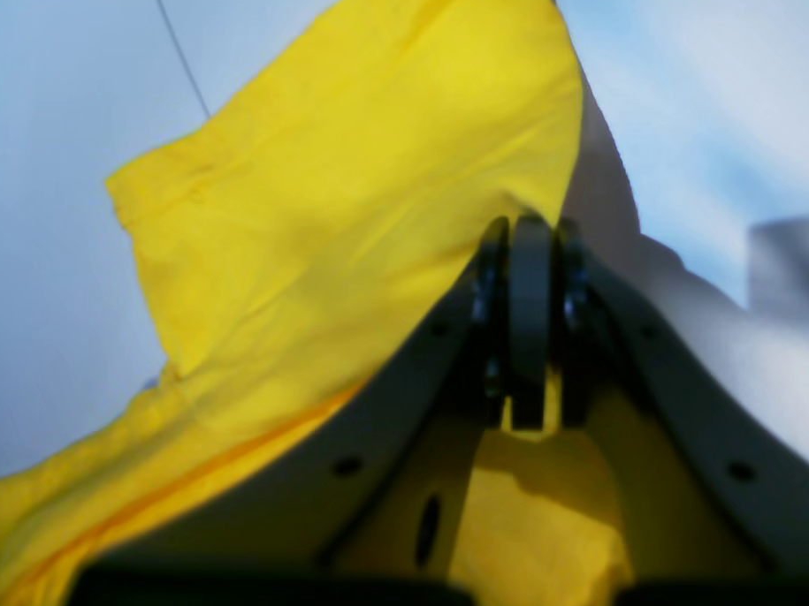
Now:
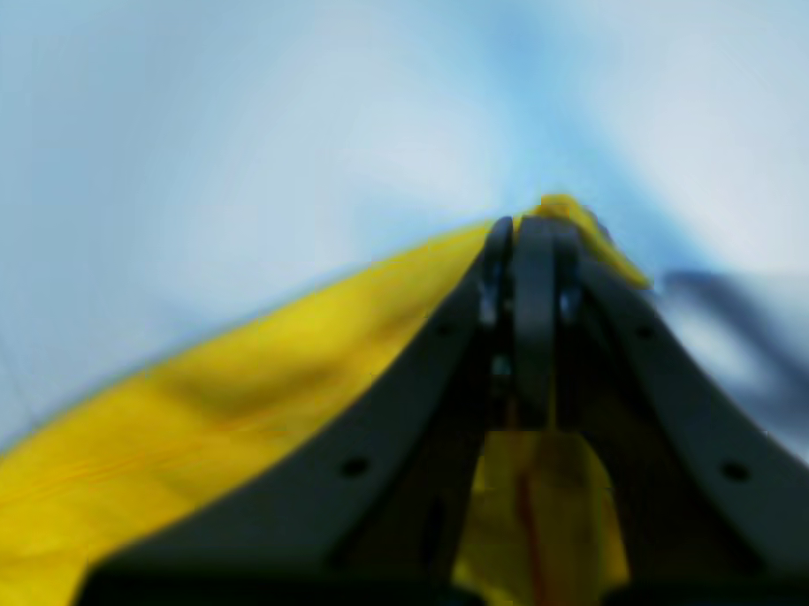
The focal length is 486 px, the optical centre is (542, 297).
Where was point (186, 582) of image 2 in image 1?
on the gripper
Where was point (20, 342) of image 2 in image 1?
hidden
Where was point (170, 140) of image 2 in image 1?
hidden
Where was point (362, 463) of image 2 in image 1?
on the gripper
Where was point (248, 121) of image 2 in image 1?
hidden
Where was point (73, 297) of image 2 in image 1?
hidden
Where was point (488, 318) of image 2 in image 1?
on the gripper
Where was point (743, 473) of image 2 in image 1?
on the gripper
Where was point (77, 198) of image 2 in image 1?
hidden
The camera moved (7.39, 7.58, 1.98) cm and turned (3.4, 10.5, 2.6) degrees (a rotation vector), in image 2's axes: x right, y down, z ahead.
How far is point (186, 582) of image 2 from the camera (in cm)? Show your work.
Same point in image 1: it moves with the camera, so can't triangulate
Depth by eye ≈ 3.9 cm
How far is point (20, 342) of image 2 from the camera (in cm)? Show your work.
Same point in image 1: hidden, so can't triangulate
Depth by eye ≈ 15.6 cm
